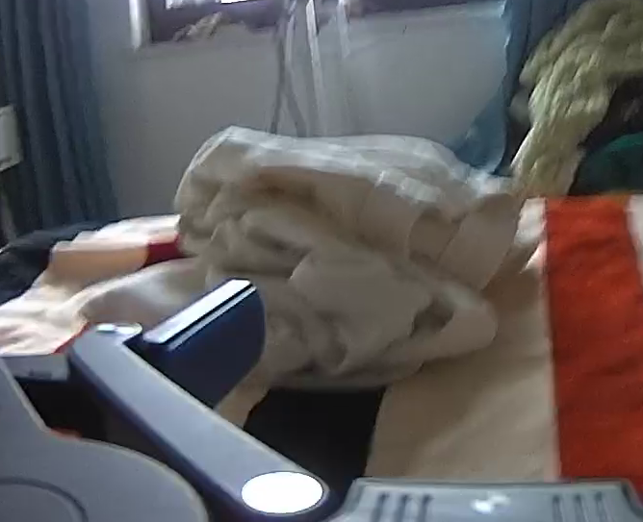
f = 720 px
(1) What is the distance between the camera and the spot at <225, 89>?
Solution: 198 cm or so.
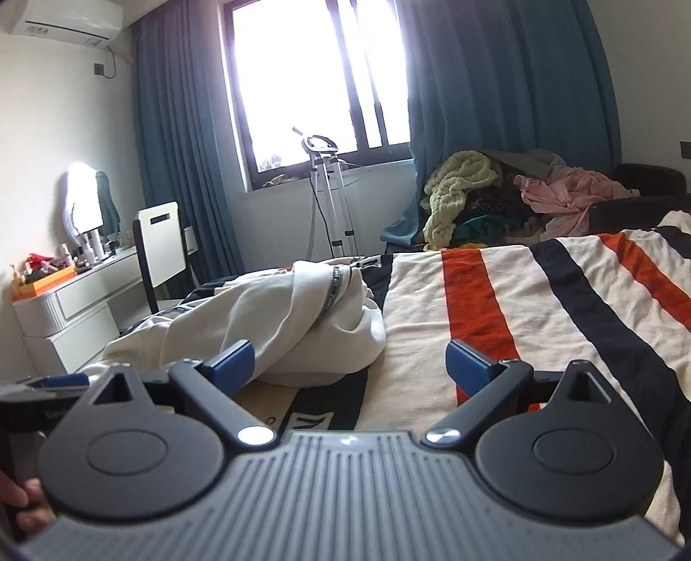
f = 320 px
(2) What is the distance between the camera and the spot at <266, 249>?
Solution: 204 cm or so.
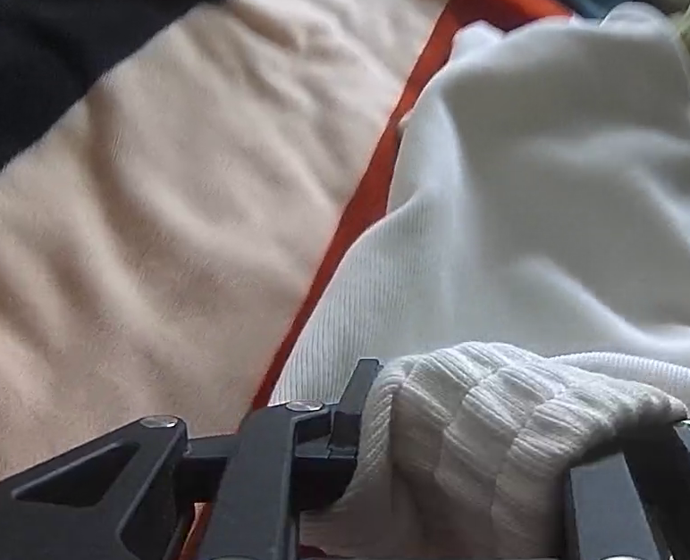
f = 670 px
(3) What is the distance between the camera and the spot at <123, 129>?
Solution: 24 cm or so.
